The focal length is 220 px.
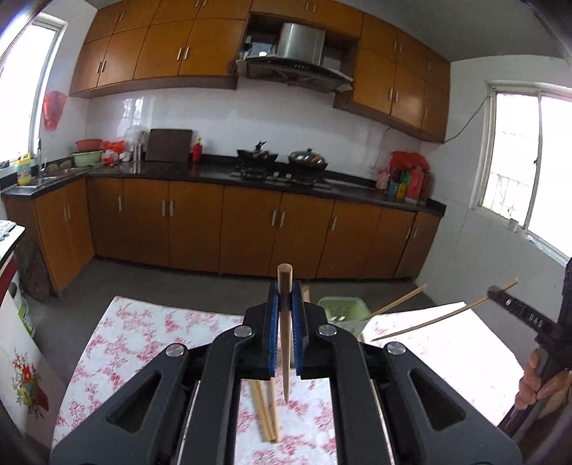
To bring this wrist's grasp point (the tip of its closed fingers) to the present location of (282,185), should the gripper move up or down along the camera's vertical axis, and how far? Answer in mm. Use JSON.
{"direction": "up", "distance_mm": 344}

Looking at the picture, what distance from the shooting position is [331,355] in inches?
2.72

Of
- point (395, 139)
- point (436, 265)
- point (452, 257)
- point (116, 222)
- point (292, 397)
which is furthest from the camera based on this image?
point (395, 139)

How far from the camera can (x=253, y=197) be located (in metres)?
1.412

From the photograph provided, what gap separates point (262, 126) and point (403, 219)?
4.735ft

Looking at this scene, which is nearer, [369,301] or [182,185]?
[182,185]

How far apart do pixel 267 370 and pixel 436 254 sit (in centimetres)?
226.7

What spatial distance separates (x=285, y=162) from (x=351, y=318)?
1700 millimetres

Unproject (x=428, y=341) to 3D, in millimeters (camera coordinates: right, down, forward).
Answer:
(411, 312, 479)

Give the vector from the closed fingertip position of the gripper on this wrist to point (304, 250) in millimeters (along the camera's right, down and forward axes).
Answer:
(138, 99, 1503)

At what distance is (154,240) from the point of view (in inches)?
55.35

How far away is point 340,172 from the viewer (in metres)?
2.023

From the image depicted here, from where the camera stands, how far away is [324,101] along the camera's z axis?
173.8 cm

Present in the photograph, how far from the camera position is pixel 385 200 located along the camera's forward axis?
1.649m

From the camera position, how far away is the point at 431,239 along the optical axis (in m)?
1.814

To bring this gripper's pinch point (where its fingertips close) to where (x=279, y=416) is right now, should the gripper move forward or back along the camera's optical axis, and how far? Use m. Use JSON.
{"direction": "forward", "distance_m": 0.146}

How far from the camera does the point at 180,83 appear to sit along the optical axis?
1353 millimetres

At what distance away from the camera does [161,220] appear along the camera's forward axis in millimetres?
1360

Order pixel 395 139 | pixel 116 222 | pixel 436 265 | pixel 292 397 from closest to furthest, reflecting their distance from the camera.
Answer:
pixel 292 397, pixel 116 222, pixel 436 265, pixel 395 139

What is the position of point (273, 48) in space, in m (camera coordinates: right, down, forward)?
(-0.104, -1.616, 1.437)

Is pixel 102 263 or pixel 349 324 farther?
pixel 102 263

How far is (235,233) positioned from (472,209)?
1.964m

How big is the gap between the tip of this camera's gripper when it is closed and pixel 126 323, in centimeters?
46.1

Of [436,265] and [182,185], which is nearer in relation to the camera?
[182,185]

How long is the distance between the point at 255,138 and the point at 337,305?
171.7 cm

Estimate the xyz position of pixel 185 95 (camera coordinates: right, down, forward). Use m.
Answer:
(-0.886, -1.208, 1.522)

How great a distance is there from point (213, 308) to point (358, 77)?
2000 millimetres
